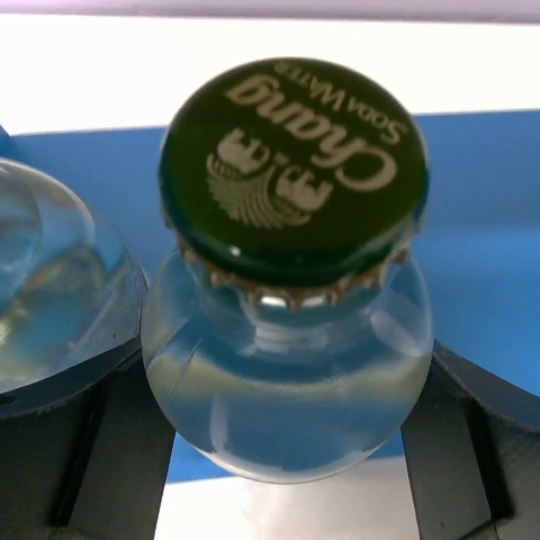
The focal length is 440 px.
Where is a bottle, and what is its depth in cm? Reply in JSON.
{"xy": [286, 336], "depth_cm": 7.7}
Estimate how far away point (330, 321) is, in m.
0.076
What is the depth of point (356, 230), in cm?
6.1
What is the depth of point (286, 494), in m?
0.198
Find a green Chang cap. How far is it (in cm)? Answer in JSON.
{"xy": [294, 163], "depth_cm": 6.4}
